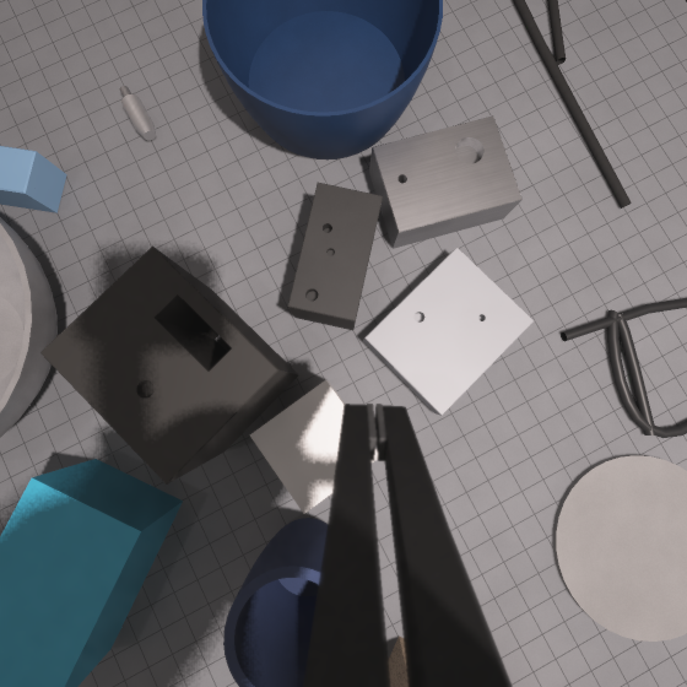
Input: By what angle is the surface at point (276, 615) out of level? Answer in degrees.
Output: 85
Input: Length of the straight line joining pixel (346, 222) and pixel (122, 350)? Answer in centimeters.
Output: 12.6
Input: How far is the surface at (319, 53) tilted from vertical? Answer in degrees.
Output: 90
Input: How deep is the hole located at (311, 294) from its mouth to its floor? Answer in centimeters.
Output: 0.6
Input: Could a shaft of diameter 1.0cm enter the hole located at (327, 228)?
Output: Nope.
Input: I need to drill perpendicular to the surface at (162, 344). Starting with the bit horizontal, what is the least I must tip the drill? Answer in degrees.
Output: 90
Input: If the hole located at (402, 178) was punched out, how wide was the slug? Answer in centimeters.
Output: 0.5
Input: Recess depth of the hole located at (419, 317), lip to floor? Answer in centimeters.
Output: 0.5
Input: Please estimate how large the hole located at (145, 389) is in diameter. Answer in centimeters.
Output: 0.7
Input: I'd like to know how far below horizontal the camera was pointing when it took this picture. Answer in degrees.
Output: 84
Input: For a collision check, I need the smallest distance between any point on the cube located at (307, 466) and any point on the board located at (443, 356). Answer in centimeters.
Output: 3.2
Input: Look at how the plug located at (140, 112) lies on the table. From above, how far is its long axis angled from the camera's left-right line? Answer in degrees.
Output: 60
